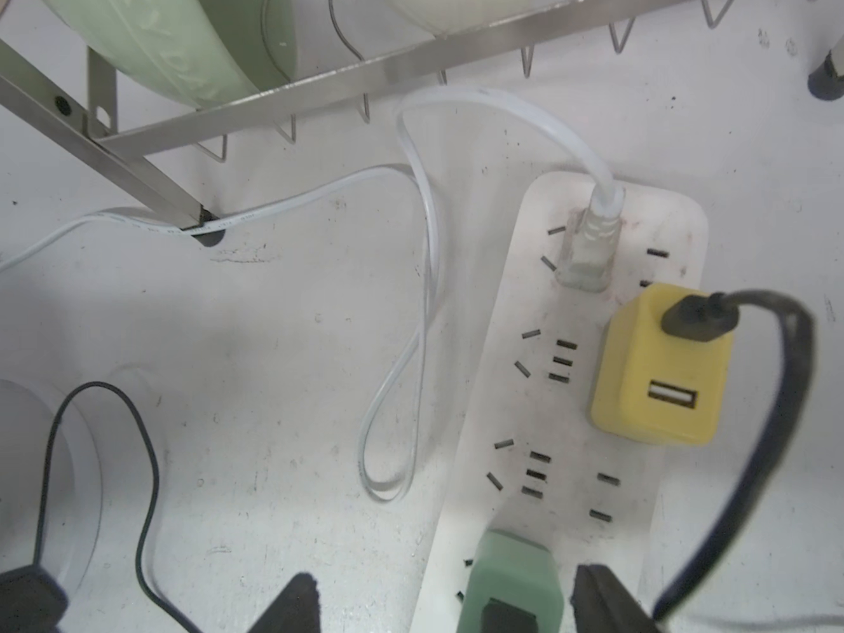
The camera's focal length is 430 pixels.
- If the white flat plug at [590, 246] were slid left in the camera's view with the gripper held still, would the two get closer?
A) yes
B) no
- A
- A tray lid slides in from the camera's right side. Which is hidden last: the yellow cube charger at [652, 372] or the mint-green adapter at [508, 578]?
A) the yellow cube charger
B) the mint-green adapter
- B
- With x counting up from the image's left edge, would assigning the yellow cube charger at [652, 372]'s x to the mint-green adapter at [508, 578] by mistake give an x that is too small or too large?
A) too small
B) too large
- B
